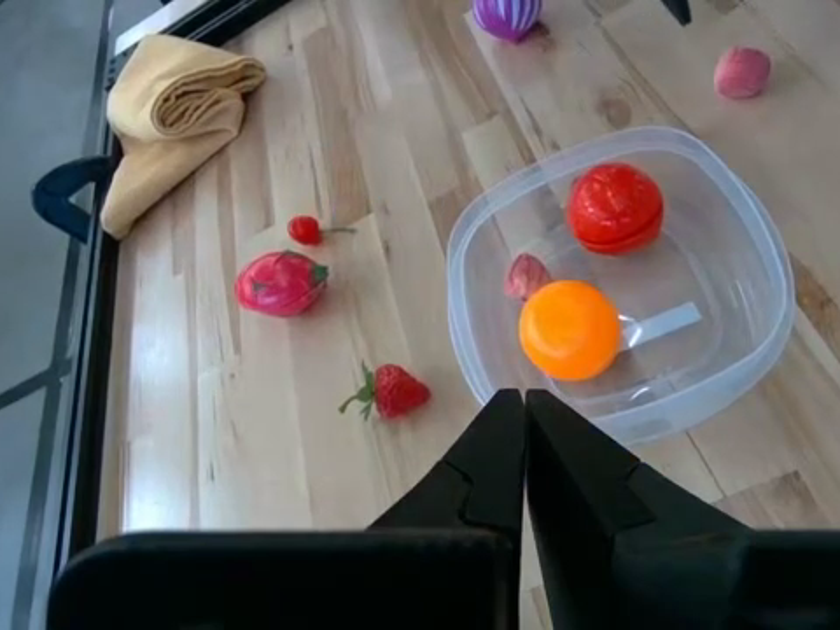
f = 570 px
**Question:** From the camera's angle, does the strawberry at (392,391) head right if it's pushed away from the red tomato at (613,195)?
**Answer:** no

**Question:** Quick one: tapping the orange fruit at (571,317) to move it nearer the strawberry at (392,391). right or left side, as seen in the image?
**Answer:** right

